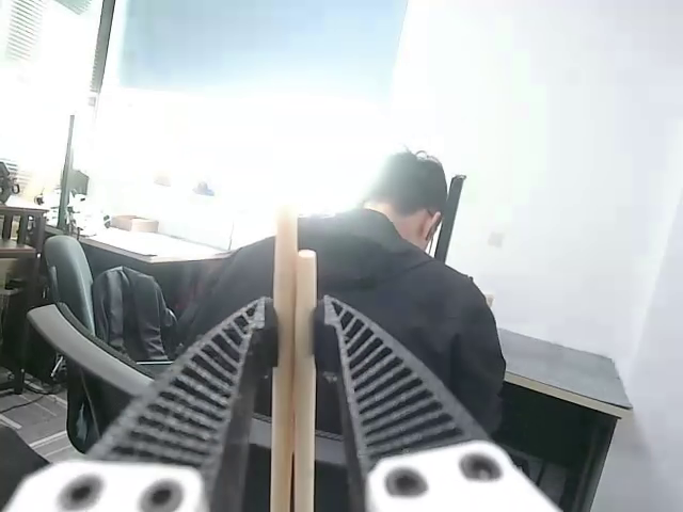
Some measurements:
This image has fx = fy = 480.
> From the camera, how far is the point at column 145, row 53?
102.4 inches
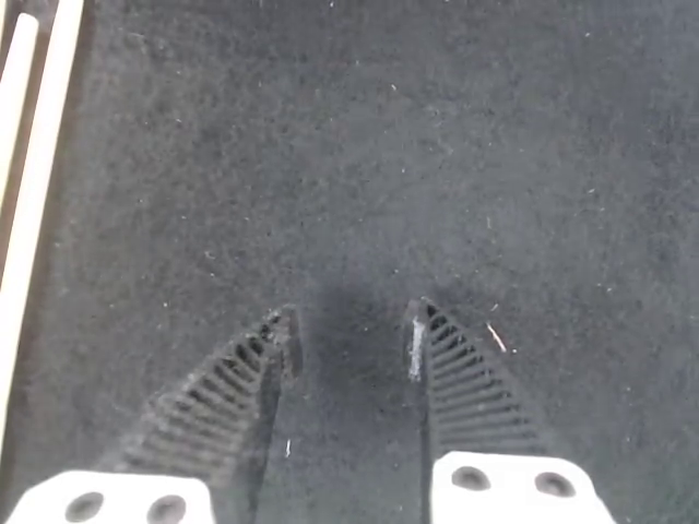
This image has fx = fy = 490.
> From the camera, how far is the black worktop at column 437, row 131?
5.5 inches
